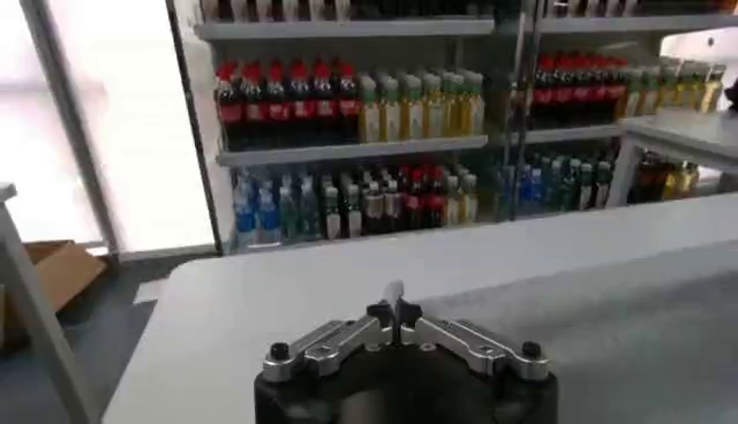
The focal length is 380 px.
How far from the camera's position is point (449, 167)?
148.7cm

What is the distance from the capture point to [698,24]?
132.0 centimetres

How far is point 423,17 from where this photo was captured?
3.898 ft

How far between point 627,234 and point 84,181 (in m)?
1.955

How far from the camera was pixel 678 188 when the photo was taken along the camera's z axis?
1569 mm

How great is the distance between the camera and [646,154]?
153.0 centimetres

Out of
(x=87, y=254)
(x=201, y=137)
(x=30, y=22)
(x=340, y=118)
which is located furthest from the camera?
(x=87, y=254)

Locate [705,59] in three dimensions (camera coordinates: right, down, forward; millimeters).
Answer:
(1373, -646, 1552)

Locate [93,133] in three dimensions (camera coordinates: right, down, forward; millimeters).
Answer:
(-1173, -356, 1602)

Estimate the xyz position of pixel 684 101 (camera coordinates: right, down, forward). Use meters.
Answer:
(1.179, -0.431, 1.416)

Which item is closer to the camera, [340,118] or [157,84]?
[340,118]

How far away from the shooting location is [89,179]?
163.7 centimetres

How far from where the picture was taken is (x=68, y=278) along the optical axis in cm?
151.7

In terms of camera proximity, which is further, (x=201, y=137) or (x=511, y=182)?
(x=511, y=182)

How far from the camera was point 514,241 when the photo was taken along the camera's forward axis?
49.4 centimetres

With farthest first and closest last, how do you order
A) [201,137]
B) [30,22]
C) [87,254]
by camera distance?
[87,254] → [30,22] → [201,137]

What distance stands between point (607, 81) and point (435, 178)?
0.715 m

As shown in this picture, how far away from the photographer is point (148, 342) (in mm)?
340

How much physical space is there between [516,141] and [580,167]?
1.283ft

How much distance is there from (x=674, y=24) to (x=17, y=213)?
271.3cm

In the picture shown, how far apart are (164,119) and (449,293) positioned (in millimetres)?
1649

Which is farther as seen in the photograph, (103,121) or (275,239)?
(103,121)

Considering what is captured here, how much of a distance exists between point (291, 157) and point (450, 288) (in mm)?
879
